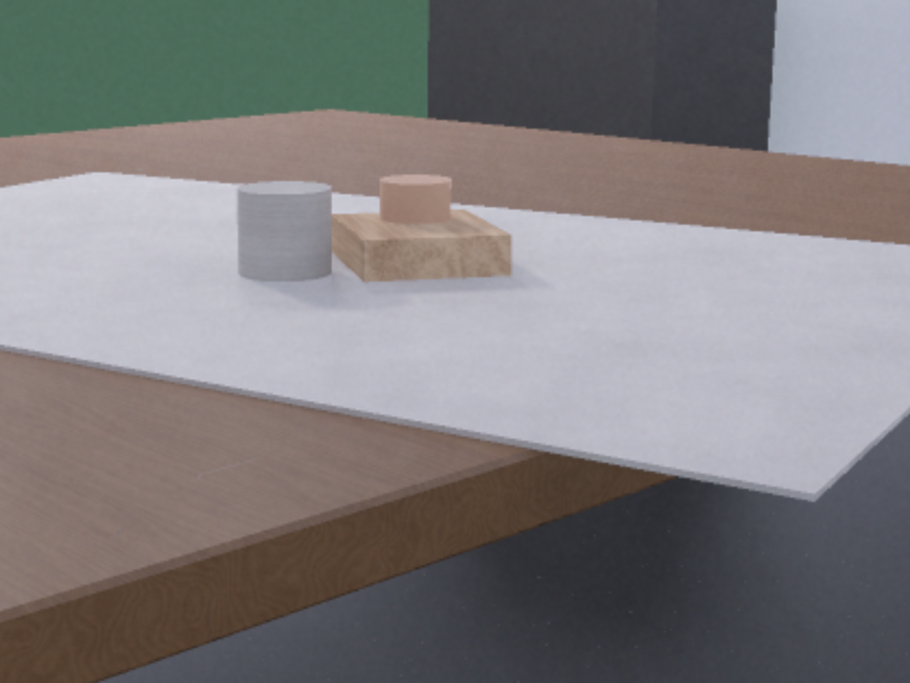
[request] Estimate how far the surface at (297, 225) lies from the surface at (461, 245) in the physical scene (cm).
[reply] 8 cm
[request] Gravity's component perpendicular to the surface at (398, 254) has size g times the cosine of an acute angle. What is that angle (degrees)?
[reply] 90°
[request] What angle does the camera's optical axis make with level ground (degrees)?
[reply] 14°
